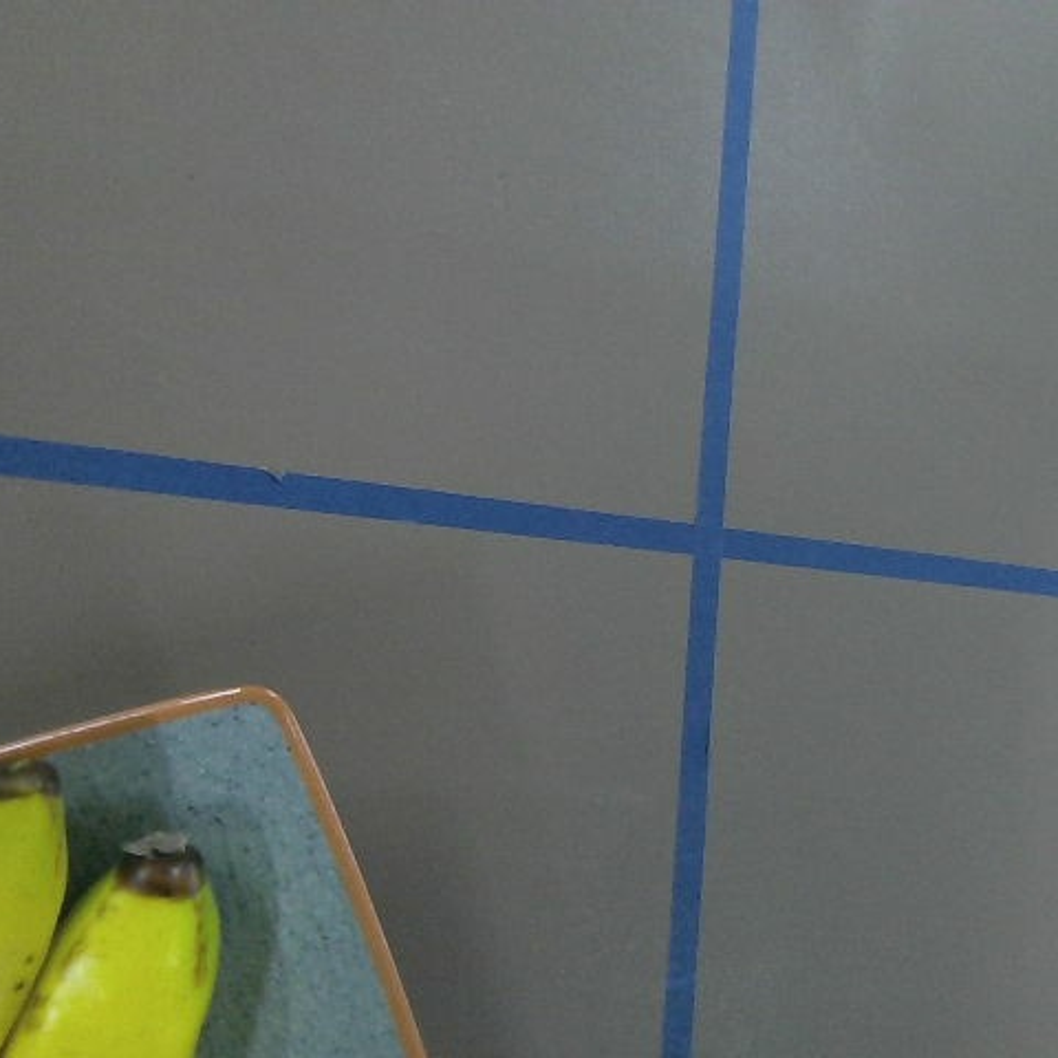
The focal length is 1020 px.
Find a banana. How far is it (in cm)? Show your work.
Pixel: (128, 979)
Opposite edges: (60, 932), (211, 1000)
Size in the image = √((211 - 60)² + (1000 - 932)²) = 166 px
Actual size ≈ 3.2 cm
Depth = focal length × actual size / size in the image = 1020 × 3.2 / 166 = 19.7 cm
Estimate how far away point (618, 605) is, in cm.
31.9
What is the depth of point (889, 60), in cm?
37.5
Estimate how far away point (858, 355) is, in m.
0.361
